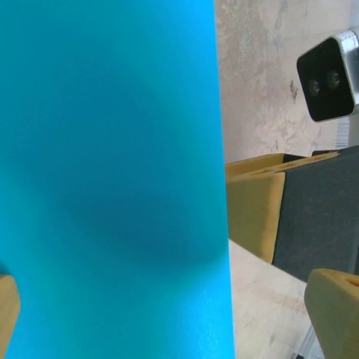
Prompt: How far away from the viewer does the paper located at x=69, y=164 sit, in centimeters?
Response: 10.2 cm

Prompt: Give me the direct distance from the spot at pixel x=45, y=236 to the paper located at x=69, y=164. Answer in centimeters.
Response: 2.6 cm

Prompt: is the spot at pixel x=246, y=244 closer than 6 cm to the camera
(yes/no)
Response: no

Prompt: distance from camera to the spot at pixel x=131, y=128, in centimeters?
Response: 10.8 cm

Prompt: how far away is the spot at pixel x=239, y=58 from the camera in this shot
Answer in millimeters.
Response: 215 mm

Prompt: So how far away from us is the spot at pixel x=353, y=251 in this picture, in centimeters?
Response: 11.7 cm

